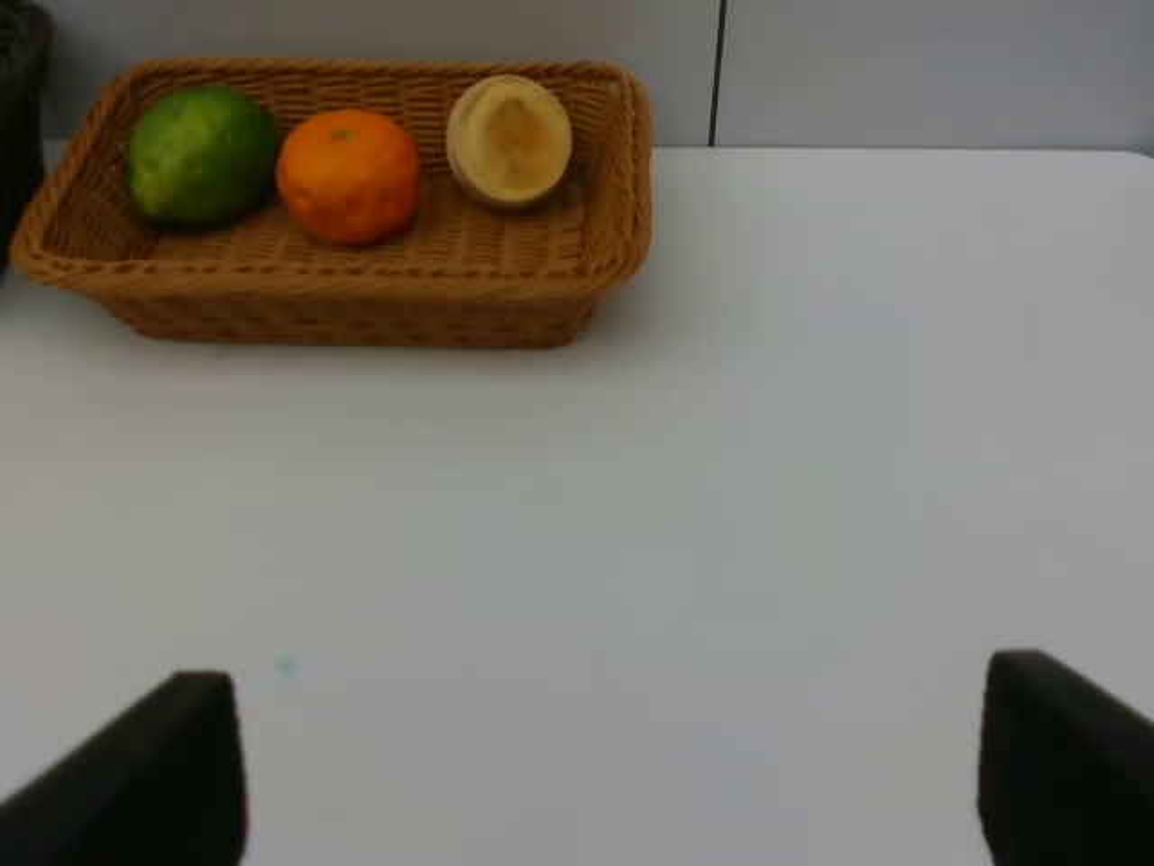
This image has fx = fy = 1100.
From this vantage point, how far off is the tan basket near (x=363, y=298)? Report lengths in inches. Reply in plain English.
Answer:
Relative to the camera, the tan basket near (x=363, y=298) sits at a depth of 21in.
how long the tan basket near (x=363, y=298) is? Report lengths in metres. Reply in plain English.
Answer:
The estimated length of the tan basket near (x=363, y=298) is 0.32m.
